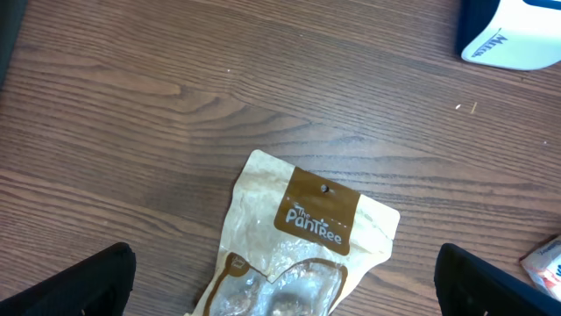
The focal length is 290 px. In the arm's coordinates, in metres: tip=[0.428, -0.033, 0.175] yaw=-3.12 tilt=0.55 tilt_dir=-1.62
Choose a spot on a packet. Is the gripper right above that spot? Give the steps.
Packet: pixel (308, 232)
Going straight down, the gripper lands at: (272, 210)
Error right in the image: about 0.035 m
Error up in the image: about -0.019 m
Image right, in the arm's axes = (cos(yaw), sin(yaw)) = (cos(-3.12), sin(-3.12)) = (-1.000, -0.022)
Image up, in the arm's axes = (-sin(yaw), cos(yaw)) = (0.022, -1.000)
Move = error right * image right + error up * image up = 0.035 * (-1.000, -0.022) + (-0.019) * (0.022, -1.000) = (-0.035, 0.018) m
Target = tip + move = (0.428, -0.033) + (-0.035, 0.018) = (0.393, -0.015) m
Length of the move = sqrt((-0.035)^2 + 0.018^2) = 0.039 m
Lined up (within 0.02 m)? 0.039 >= 0.02, so no
